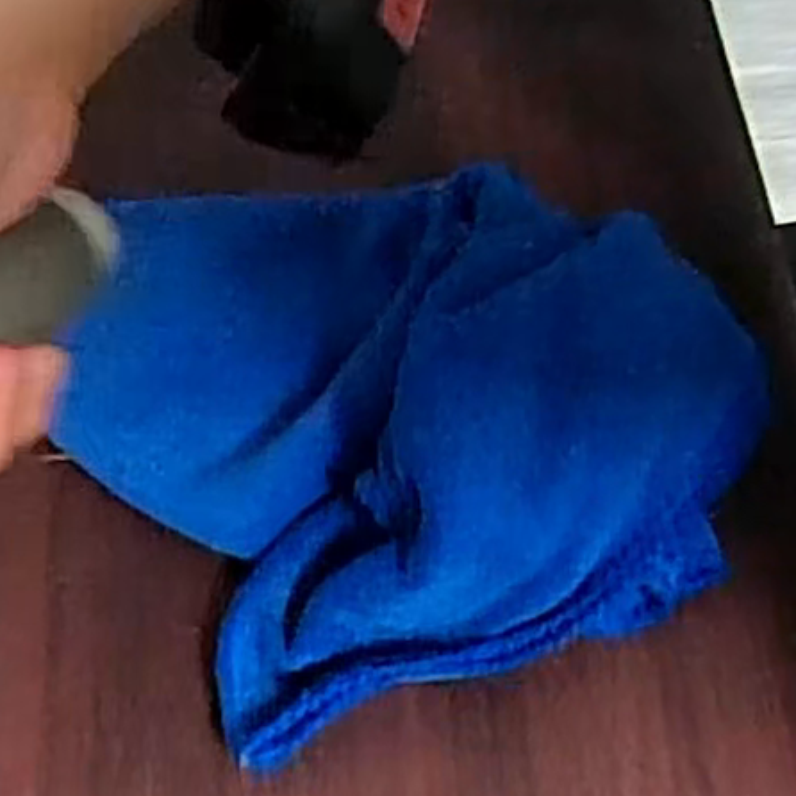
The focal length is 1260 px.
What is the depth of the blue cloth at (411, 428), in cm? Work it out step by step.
Opposite edges: (51, 437), (763, 437)
Real size ~ 19.7 cm
Size in the image = 763 - 51 = 712 px
Distance = focal length * real size / size in the image = 1260 * 19.7 / 712 = 34.9 cm
